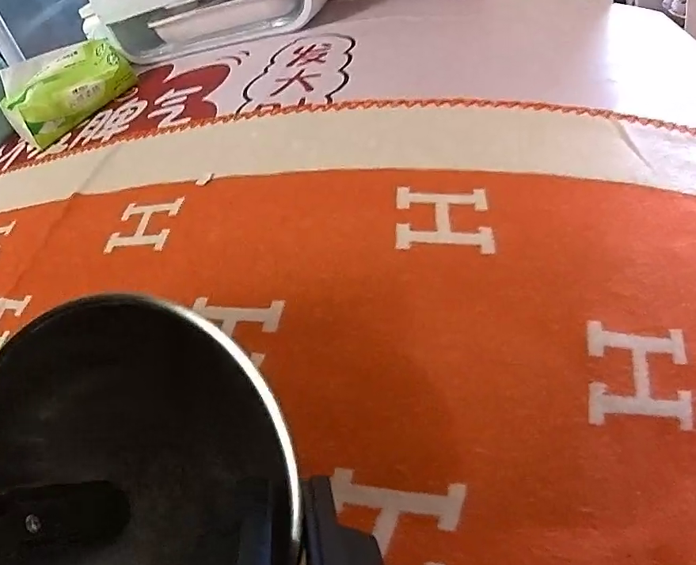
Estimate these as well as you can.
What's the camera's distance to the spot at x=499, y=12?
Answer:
43.4 centimetres
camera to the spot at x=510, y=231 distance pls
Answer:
21.9 centimetres
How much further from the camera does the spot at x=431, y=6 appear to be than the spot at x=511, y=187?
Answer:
22.6 centimetres
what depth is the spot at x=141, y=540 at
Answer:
12.5 centimetres
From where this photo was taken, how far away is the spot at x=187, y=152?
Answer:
32.5 centimetres
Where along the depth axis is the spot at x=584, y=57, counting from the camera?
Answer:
34.2 centimetres
